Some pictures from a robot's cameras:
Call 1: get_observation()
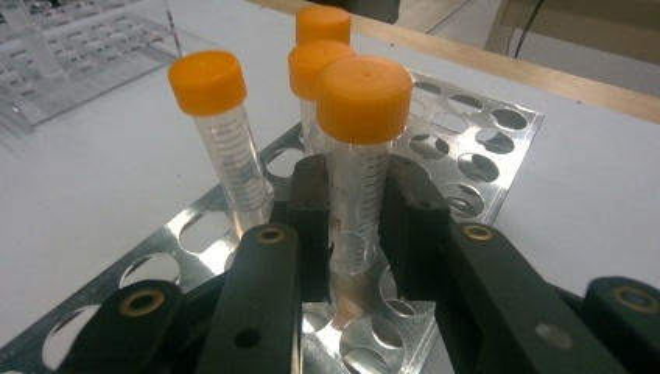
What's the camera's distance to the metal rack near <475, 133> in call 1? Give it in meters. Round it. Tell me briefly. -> Maybe 0.17 m.
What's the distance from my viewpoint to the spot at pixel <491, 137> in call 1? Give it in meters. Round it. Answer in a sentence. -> Its depth is about 0.17 m.
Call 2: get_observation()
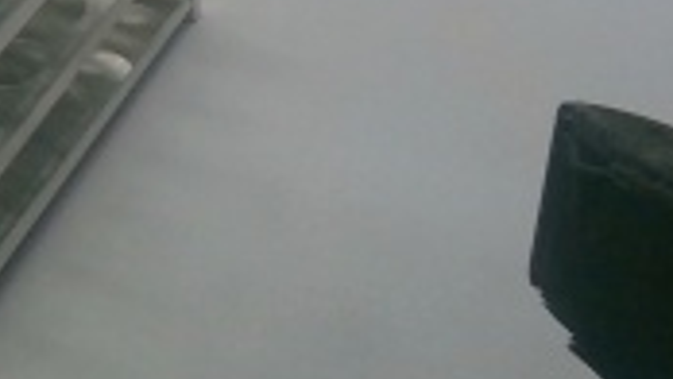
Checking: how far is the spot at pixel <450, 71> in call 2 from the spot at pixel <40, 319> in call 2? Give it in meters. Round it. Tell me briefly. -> About 0.16 m.
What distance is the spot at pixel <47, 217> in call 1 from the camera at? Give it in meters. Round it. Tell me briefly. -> Roughly 0.22 m.
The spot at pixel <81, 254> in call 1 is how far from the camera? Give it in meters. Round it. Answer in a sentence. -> I'd estimate 0.20 m.
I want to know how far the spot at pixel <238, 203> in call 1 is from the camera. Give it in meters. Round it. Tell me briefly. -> 0.13 m or so.
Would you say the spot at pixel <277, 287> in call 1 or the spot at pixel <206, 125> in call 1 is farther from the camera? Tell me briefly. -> The spot at pixel <206, 125> in call 1, I'd say.
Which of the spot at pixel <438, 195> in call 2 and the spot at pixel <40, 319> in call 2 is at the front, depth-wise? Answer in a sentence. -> The spot at pixel <40, 319> in call 2 is closer.
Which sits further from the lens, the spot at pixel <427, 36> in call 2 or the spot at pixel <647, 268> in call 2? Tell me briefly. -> The spot at pixel <427, 36> in call 2.
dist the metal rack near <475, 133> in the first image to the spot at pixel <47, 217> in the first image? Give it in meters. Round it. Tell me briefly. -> About 0.26 m apart.
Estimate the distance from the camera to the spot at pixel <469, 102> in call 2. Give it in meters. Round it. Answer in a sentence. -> That's 0.28 m.
